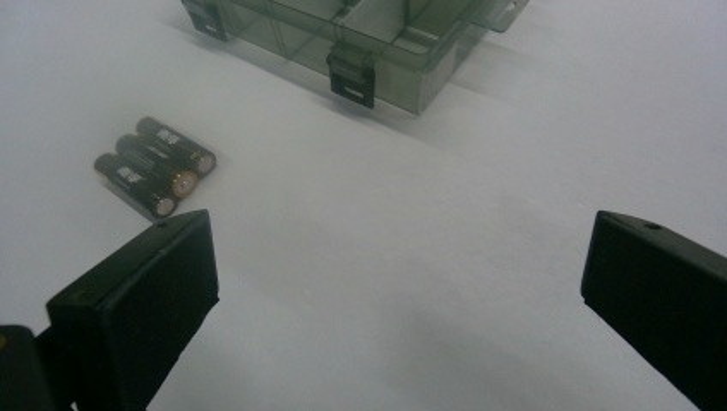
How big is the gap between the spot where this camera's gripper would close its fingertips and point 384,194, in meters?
0.070

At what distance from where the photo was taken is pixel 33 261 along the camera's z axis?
0.587ft

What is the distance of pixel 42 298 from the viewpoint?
169 mm

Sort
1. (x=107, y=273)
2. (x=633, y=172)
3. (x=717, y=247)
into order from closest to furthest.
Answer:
(x=107, y=273), (x=717, y=247), (x=633, y=172)

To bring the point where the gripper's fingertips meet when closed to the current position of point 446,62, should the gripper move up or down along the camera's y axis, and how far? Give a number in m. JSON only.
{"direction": "up", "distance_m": 0.080}

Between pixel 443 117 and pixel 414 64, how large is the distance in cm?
4.1

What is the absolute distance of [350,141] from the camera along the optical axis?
0.650 ft

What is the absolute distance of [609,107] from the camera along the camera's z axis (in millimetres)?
196

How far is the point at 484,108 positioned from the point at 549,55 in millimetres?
59

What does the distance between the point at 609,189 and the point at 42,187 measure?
0.957 ft

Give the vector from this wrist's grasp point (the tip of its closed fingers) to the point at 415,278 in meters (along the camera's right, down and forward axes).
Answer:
(0.014, 0.023, 0.047)

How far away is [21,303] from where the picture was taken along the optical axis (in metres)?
0.168

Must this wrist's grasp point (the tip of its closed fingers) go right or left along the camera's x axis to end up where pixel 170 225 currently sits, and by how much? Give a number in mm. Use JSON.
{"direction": "left", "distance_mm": 51}

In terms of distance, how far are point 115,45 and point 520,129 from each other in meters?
0.273

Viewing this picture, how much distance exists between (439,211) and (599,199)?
7.4cm

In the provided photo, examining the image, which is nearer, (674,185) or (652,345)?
(652,345)

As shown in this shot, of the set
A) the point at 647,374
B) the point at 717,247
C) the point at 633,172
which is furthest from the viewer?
the point at 633,172

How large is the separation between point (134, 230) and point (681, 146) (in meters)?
0.273

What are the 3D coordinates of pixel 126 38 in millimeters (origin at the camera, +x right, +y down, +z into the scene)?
(-167, -119, 261)

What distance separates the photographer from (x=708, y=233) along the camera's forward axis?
15.9 cm

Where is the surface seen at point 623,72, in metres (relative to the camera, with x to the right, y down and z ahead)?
(0.147, -0.075, 0.208)

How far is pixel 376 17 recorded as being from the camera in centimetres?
20.5

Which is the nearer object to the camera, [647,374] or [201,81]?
[647,374]

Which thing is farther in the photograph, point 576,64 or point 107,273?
point 576,64

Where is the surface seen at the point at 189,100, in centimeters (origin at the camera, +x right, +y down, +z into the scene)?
(-10.5, -6.5, 22.5)

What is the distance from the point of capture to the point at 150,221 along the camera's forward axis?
18.5 centimetres

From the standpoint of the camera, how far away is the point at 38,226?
18.9 centimetres
